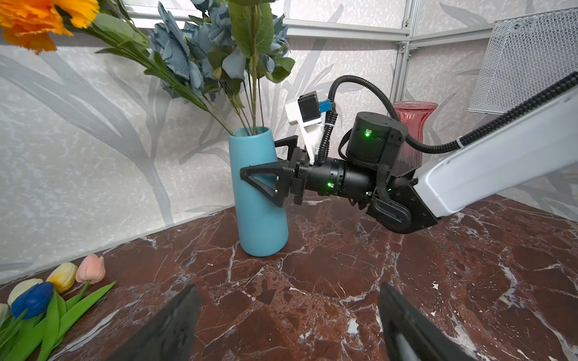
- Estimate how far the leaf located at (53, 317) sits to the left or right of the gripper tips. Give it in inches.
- left: 13 inches
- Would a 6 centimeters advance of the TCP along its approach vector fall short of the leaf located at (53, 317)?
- yep
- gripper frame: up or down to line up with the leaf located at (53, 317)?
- down
